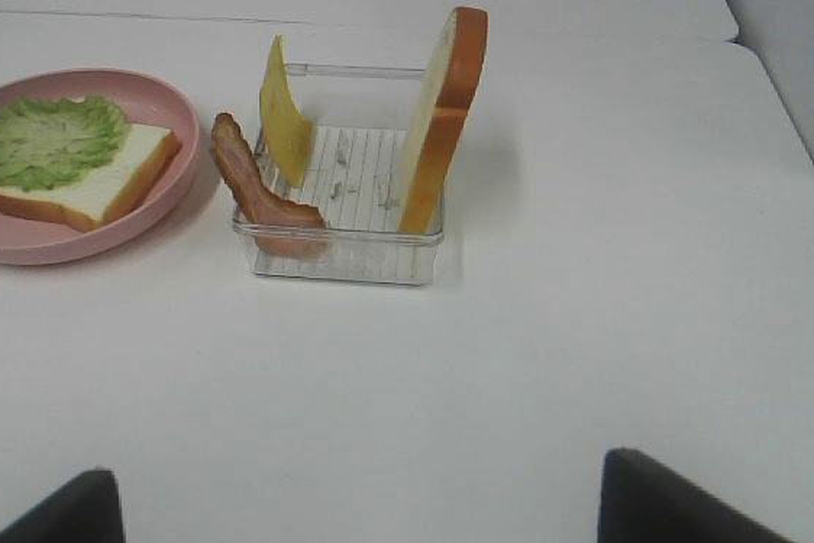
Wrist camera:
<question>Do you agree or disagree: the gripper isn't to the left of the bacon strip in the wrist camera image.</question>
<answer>Agree</answer>
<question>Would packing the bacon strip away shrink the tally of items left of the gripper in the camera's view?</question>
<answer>Yes</answer>
